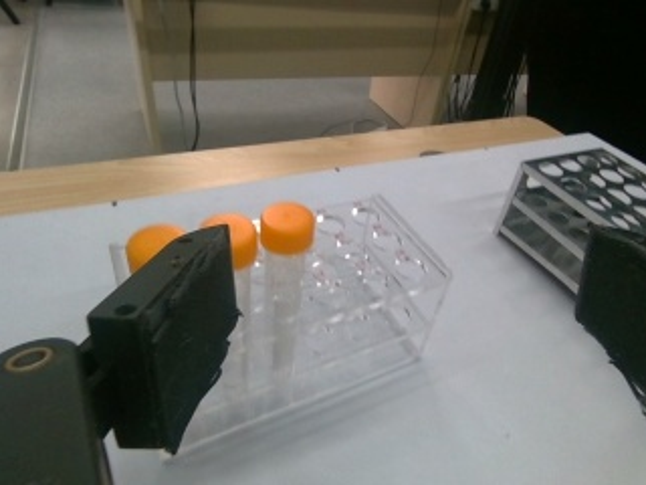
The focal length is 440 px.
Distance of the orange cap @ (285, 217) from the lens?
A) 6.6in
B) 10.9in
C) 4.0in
A
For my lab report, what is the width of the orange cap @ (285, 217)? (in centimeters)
2.0cm
